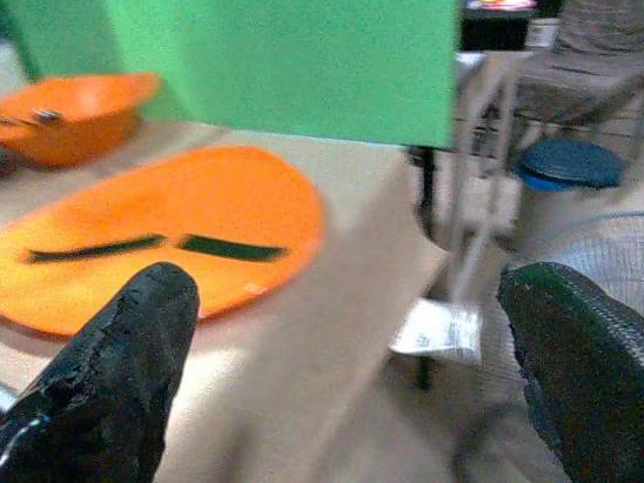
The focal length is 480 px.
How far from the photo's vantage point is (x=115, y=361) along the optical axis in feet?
0.220

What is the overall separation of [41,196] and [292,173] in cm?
21.9

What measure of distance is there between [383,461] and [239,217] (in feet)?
2.259

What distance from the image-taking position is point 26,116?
0.493 meters

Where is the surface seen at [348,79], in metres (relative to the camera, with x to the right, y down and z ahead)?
(0.024, -0.147, 0.427)

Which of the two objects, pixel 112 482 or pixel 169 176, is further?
pixel 169 176

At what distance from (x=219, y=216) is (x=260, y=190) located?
0.040 metres

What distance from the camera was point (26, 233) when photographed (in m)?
0.325

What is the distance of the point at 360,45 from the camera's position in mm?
404

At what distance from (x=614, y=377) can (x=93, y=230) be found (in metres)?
0.342

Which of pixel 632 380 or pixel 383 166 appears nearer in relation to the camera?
pixel 632 380

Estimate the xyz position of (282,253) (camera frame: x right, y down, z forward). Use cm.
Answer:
(-2.4, 0.7, 28.9)

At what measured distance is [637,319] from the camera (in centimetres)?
7.1

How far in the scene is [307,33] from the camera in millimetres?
421

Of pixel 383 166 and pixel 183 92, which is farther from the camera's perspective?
pixel 183 92

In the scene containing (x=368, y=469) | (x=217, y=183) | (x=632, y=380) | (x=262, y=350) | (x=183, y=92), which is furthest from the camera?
(x=368, y=469)

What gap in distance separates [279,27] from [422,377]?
2.464 ft

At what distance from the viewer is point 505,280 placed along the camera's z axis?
0.102 m

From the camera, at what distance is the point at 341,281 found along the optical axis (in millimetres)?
329

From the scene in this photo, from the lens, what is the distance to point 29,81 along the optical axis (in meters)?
0.613

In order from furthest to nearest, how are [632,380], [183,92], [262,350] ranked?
[183,92], [262,350], [632,380]

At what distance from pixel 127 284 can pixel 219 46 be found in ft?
1.459

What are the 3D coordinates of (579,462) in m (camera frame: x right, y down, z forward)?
(0.041, 0.035, 0.075)
